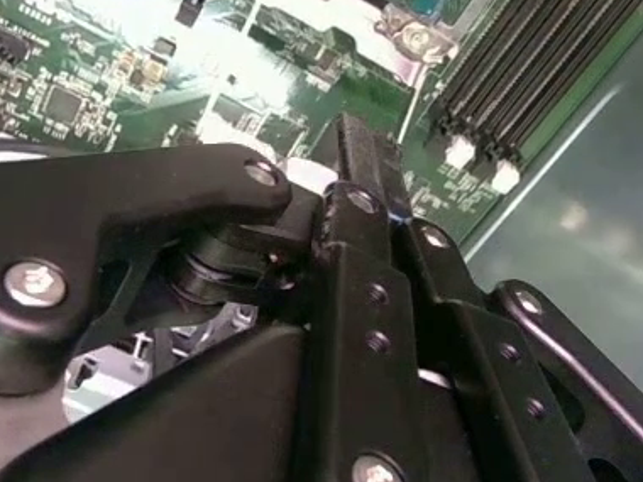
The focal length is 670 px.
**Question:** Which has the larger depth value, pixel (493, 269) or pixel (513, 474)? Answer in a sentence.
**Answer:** Pixel (493, 269) is the farther one.

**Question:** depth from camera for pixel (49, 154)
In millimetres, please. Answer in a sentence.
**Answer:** Pixel (49, 154) sits about 243 millimetres away.

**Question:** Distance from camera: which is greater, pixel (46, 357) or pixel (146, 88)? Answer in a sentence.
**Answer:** Pixel (146, 88) sits farther back.

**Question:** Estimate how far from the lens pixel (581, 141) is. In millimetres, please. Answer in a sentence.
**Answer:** It's about 241 millimetres away.

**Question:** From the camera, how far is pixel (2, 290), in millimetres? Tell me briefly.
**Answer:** 66 millimetres from the camera.

